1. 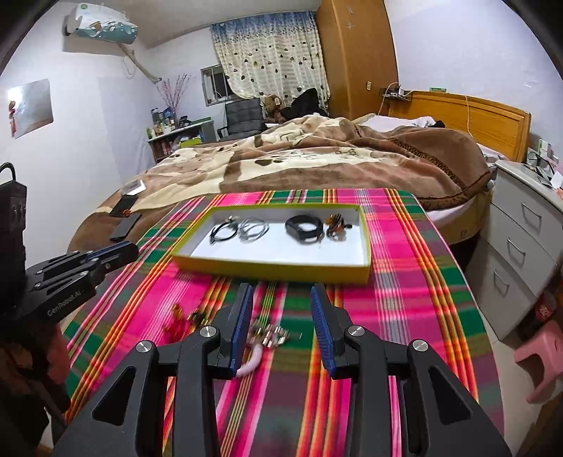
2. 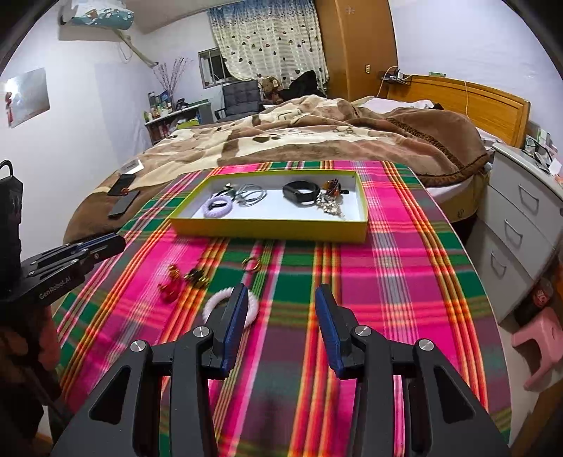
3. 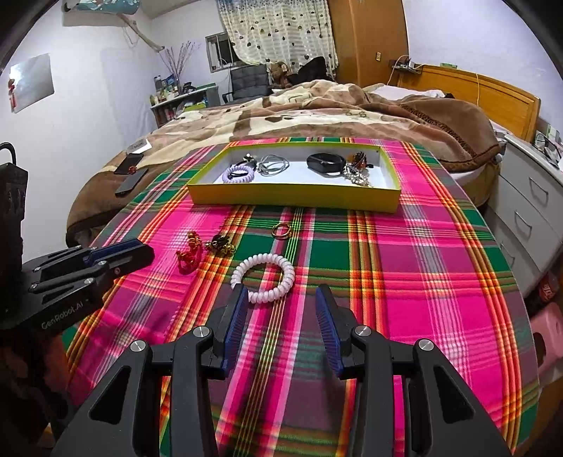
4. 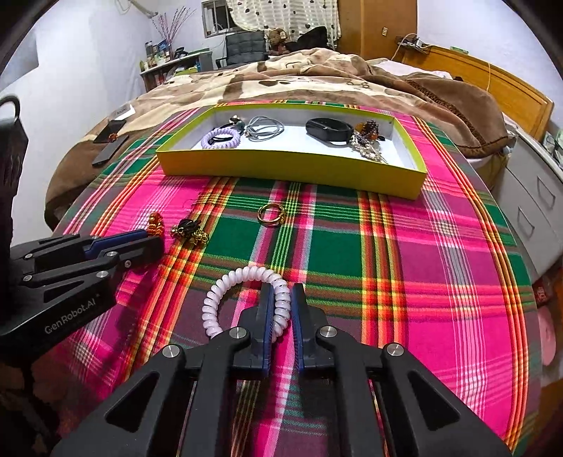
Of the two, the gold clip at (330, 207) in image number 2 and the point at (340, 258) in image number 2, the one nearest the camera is the point at (340, 258) in image number 2.
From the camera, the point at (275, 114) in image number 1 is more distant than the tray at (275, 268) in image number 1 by 200.7 centimetres.
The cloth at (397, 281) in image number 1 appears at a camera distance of 24.0 centimetres.
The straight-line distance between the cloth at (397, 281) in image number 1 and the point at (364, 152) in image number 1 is 84.6 centimetres.
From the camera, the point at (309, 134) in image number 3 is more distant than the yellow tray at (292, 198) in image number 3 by 40.7 centimetres.
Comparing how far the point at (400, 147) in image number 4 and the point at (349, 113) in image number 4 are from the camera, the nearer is the point at (400, 147) in image number 4.
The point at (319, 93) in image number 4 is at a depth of 58.3 centimetres.
